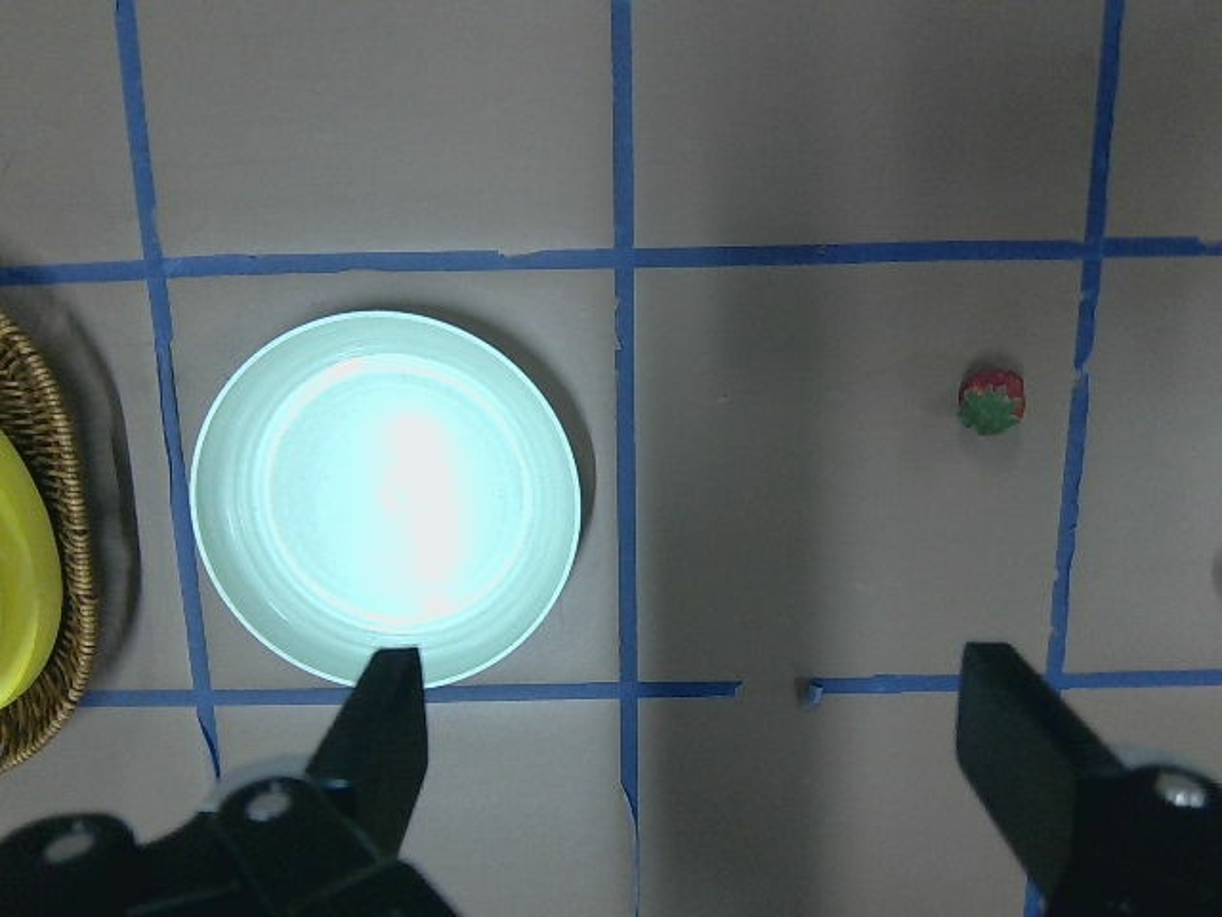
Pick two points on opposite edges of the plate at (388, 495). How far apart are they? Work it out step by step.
Actual size ≈ 19.7 cm
Edge pixels: (191, 493), (579, 502)
Size in the image = √((579 - 191)² + (502 - 493)²) = 388 px
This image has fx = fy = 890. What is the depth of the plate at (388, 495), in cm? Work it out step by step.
Distance = focal length · actual size / size in the image = 890 · 19.7 / 388 = 45.2 cm
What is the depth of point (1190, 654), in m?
0.50
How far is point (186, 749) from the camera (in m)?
0.51
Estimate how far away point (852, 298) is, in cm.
45.7
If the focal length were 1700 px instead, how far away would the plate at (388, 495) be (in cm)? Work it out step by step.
Distance = focal length · actual size / size in the image = 1700 · 19.7 / 388 = 86.3 cm
